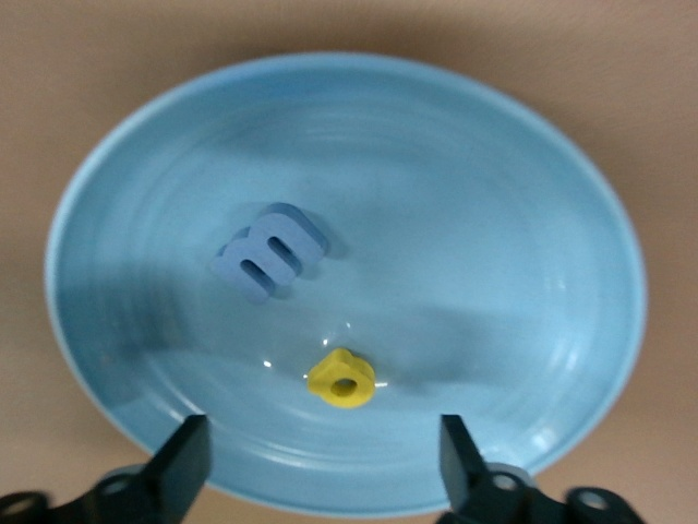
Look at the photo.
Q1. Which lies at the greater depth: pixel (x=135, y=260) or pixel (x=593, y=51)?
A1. pixel (x=135, y=260)

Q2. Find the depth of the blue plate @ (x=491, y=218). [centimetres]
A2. approximately 13.6 cm

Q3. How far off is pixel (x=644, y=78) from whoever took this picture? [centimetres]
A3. approximately 11.9 cm

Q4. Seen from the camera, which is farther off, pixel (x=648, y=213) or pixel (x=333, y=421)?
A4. pixel (x=333, y=421)

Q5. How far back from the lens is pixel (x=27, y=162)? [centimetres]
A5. approximately 13.9 cm

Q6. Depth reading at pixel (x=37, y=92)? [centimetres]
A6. approximately 12.7 cm

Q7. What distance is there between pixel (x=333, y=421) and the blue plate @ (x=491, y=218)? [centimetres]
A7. approximately 11.5 cm

